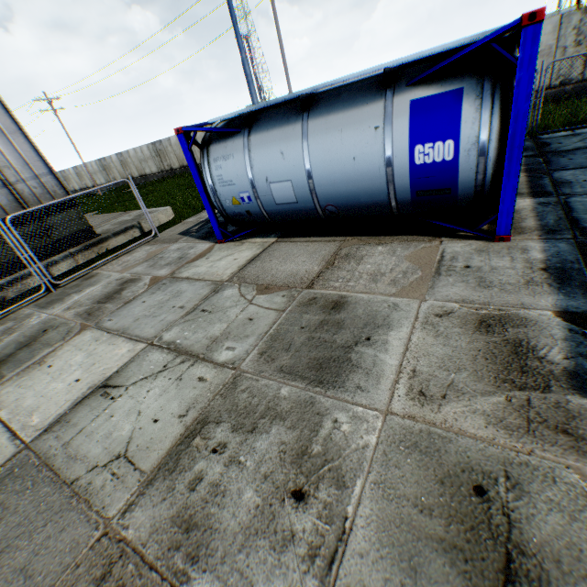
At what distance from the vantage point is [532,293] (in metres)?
3.81

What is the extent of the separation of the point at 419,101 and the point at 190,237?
7704mm

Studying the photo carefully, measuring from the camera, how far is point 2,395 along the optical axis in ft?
15.3

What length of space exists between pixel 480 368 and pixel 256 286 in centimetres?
393

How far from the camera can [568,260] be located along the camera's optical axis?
4.21 metres

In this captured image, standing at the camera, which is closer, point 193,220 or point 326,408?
point 326,408

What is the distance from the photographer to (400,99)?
483 centimetres

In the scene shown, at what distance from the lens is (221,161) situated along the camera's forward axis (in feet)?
23.2

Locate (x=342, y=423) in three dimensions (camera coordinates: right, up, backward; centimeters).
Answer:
(49, -129, -291)

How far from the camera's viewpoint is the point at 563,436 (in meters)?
2.36

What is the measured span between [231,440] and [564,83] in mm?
22176

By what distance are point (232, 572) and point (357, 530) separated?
3.13 feet

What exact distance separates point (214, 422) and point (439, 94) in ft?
18.5

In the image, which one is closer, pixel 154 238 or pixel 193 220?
pixel 154 238

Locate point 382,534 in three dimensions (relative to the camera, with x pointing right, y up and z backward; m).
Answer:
(0.64, -1.73, -2.11)

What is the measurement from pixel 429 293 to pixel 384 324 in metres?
0.94

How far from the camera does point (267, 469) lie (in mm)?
2699

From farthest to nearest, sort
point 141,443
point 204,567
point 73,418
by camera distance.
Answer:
point 73,418 > point 141,443 > point 204,567

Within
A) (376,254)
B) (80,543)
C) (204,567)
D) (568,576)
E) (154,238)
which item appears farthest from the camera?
(154,238)

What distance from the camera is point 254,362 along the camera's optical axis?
3.95 meters

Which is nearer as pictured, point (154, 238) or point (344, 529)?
point (344, 529)

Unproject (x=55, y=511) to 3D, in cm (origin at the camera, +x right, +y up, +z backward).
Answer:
(-230, -210, -283)

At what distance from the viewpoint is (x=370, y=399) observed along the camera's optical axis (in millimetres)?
3061
